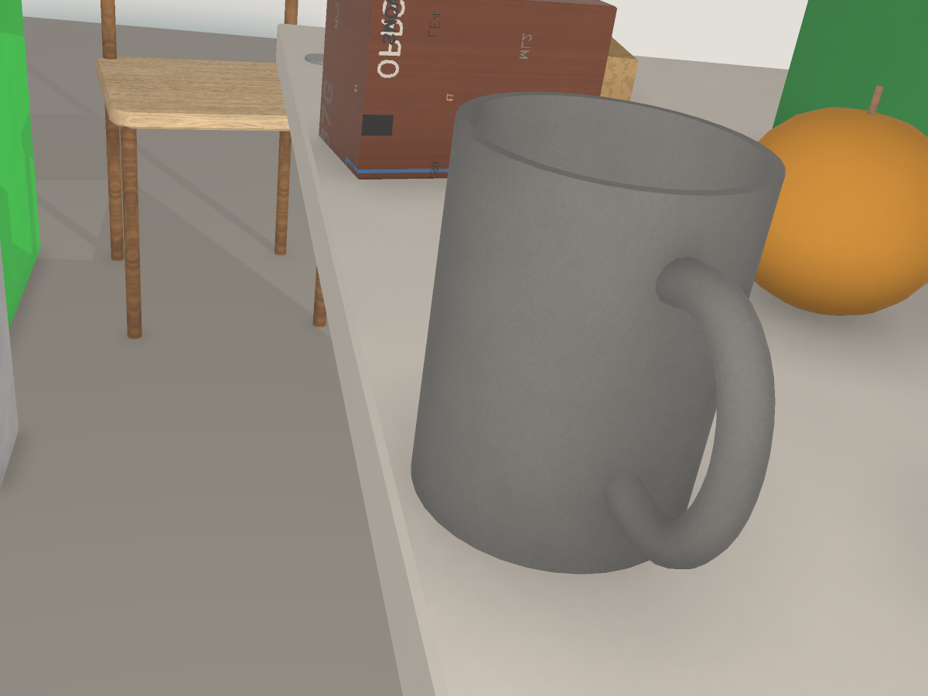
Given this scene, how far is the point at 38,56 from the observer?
373.7 centimetres

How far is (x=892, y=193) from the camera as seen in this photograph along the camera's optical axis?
0.328m

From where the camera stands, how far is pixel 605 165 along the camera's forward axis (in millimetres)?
248

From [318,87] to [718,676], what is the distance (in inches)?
17.78

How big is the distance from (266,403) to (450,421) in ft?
5.417

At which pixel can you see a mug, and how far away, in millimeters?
[596,334], 195 millimeters

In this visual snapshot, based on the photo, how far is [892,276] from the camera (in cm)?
33.8

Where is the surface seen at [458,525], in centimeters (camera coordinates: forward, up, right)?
(22.9, -4.1, -0.1)

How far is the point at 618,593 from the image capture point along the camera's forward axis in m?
0.220

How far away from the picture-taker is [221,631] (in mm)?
1323

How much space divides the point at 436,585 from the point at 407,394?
0.261 ft

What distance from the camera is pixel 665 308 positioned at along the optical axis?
0.194m

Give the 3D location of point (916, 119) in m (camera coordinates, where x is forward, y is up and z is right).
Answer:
(0.434, 0.101, 0.199)

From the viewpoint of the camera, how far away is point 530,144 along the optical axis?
242 millimetres

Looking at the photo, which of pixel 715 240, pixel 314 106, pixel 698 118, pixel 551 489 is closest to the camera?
pixel 715 240

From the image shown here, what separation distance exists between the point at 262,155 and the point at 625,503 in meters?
3.005

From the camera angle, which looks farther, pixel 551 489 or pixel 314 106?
pixel 314 106

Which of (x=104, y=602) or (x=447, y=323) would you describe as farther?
(x=104, y=602)
